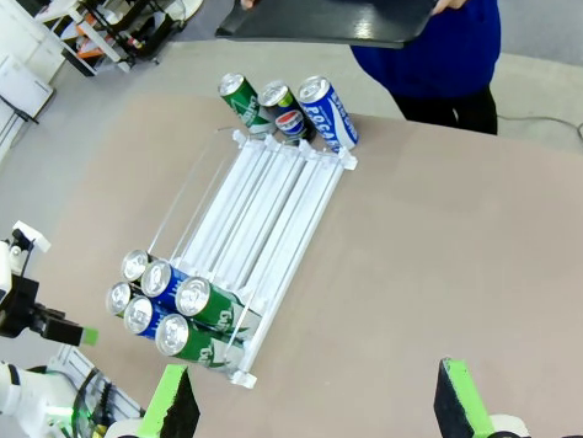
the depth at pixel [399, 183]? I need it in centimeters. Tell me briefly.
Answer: From the viewpoint of this photo, pixel [399, 183] is 64.3 centimeters away.
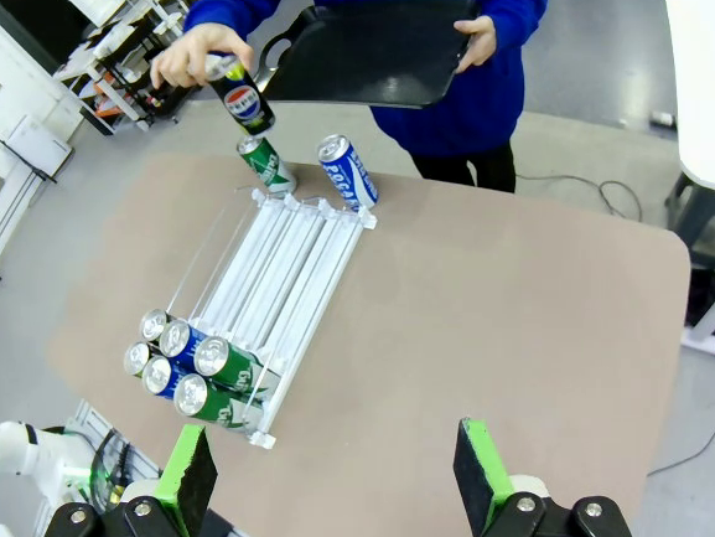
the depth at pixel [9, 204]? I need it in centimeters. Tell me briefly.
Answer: From the viewpoint of this photo, pixel [9, 204] is 311.7 centimeters away.
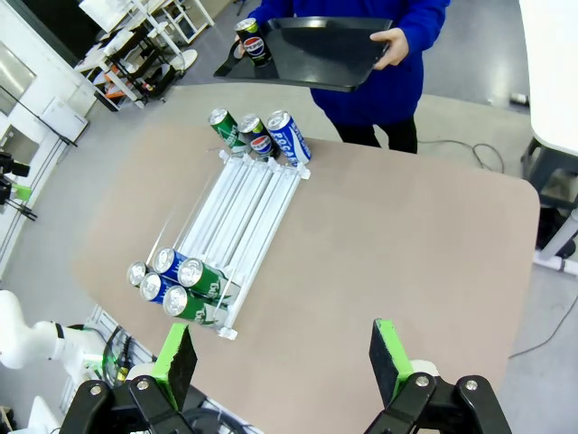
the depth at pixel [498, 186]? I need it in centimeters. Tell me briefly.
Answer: From the viewpoint of this photo, pixel [498, 186] is 52.5 centimeters away.
